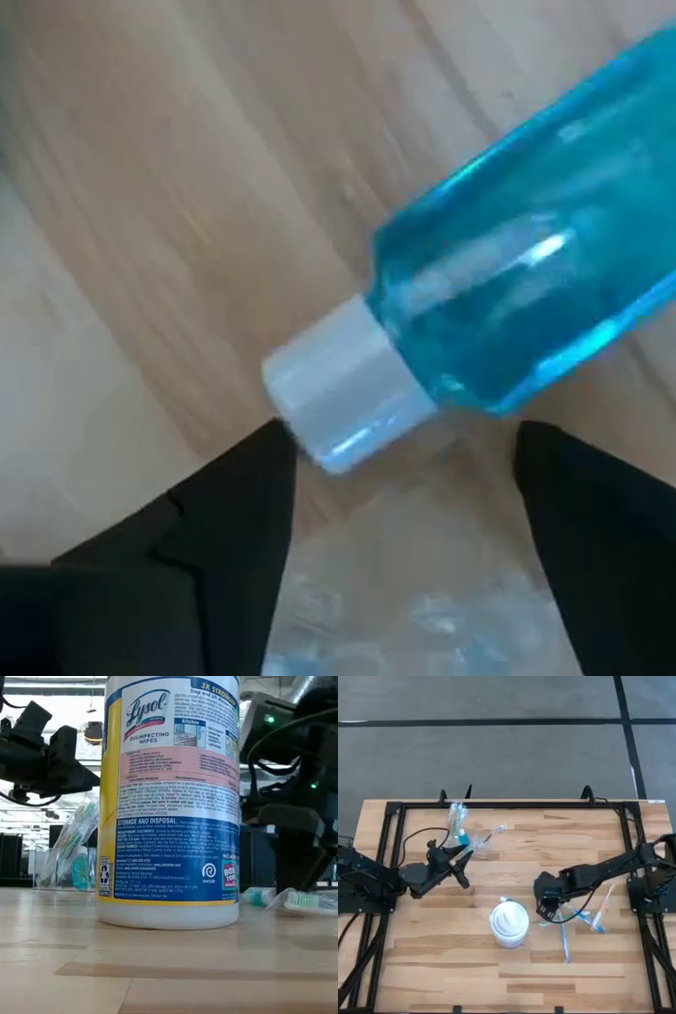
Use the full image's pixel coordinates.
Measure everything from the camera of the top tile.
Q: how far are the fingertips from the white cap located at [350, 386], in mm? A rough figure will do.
Close to 26 millimeters.
